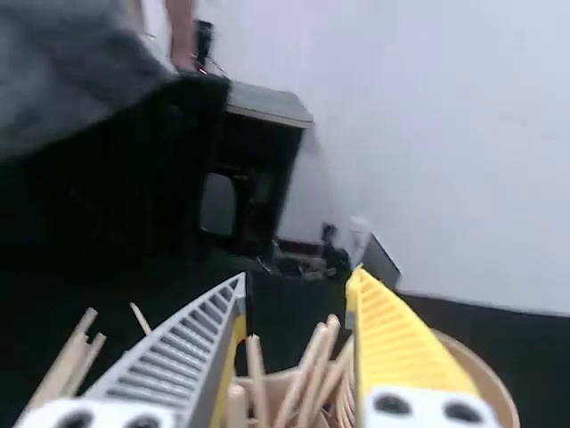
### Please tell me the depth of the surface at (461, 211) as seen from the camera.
About 1025 millimeters.

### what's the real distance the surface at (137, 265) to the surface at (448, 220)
About 849 millimeters.

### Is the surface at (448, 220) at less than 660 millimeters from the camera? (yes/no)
No.

